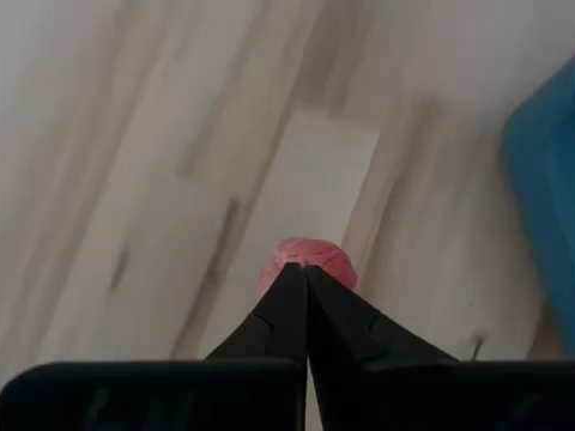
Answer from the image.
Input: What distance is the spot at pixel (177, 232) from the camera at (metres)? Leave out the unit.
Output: 0.176
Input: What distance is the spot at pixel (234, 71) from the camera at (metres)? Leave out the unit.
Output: 0.182
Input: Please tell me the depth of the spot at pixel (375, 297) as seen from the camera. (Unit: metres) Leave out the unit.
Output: 0.176
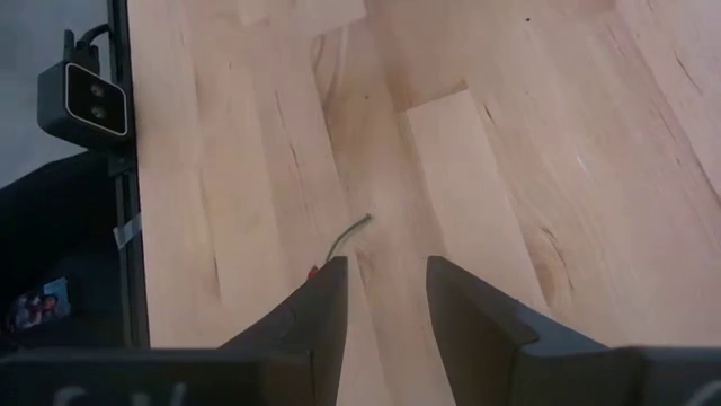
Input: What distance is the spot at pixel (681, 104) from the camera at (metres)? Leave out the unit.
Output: 0.194
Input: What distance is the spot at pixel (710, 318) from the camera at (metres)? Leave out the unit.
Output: 0.174
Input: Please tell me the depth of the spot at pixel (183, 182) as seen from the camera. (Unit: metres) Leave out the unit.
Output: 0.265
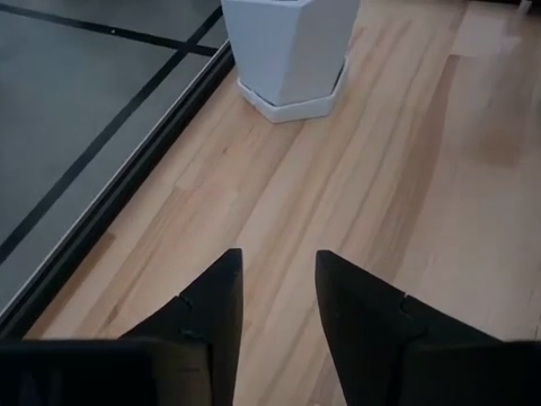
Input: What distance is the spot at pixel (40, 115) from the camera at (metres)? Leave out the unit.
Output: 1.858
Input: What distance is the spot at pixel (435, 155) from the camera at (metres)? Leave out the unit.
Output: 0.379
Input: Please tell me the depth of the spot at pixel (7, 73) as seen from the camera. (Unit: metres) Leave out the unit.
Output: 2.112
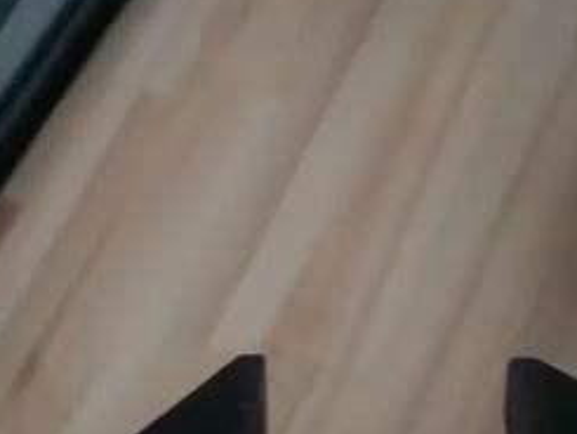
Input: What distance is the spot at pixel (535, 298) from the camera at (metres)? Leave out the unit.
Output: 0.292
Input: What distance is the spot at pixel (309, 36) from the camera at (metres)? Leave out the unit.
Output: 0.379
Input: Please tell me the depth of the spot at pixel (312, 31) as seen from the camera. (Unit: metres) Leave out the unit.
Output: 0.379
